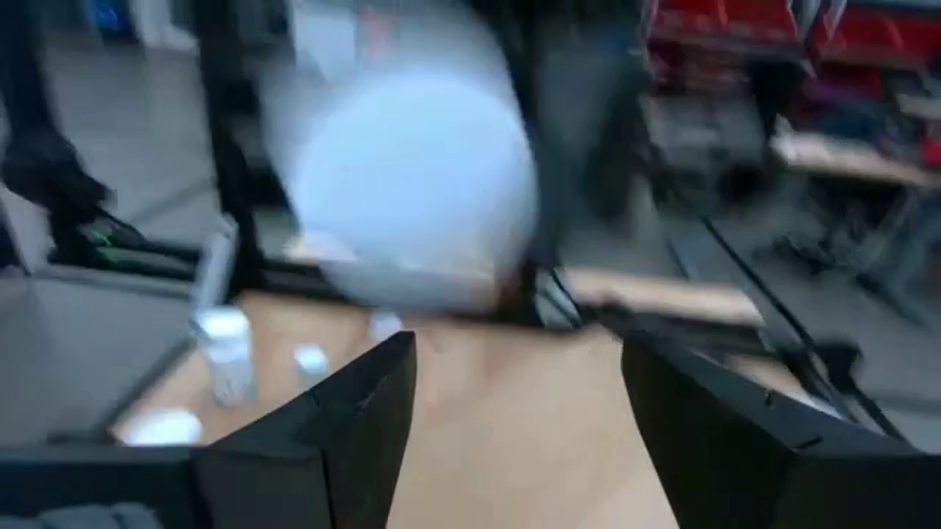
How far do I need to slide sideways to line up with the bottle near x=224, y=328?
A: 24.1 centimetres to the right
B: 24.1 centimetres to the left
B

Along the line the hand is pointing, how far ahead of the fingertips does the bottle near x=224, y=328 lie?
A: 62.9 centimetres
B: 29.2 centimetres
B

